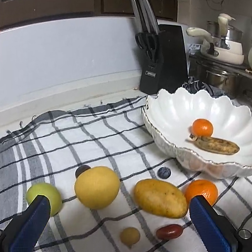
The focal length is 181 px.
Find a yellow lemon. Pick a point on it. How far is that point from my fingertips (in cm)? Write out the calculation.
Where the fingertips would meet: at (119, 193), depth ≈ 13.1 cm
Yellow lemon: at (96, 187), depth ≈ 21.6 cm
Ahead = object depth - fingertip depth = 21.6 - 13.1 = 8.5 cm
Right of the fingertips ≈ -2.8 cm
Down from the fingertips ≈ 1.4 cm
Straight-line distance = √(ahead² + right² + down²) = √(8.5² + (-2.8)² + 1.4²) = 9.1 cm
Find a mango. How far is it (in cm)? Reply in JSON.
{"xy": [160, 197], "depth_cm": 21.5}
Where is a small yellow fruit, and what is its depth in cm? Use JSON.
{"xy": [129, 236], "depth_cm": 19.1}
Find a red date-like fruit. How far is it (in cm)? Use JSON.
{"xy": [169, 231], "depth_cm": 19.4}
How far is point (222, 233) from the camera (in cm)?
6.7
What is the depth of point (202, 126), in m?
0.339
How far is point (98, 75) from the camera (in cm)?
52.5
